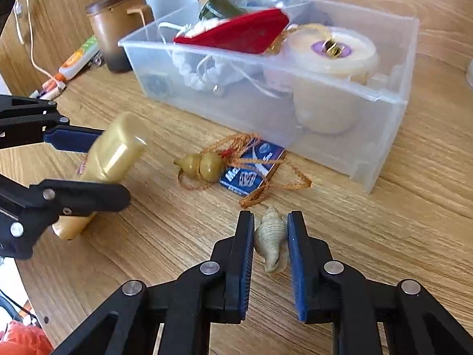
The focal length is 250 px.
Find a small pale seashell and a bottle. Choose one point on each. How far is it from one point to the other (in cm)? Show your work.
Small pale seashell: pixel (270, 239), depth ≈ 11.7 cm
Bottle: pixel (114, 152), depth ≈ 12.0 cm
Offset in the image plane ≈ 9.5 cm
Depth offset = 12.0 − 11.7 = 0.3 cm
Total distance = √(offset in the image plane² + depth offset²) = √(9.5² + 0.3²) = 9.5 cm
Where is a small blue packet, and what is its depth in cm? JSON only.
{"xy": [251, 167], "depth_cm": 17.0}
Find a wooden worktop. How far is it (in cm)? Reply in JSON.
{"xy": [434, 234], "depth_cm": 13.5}
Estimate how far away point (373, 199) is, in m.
0.158
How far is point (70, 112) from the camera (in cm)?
26.2
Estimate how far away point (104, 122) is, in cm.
23.6
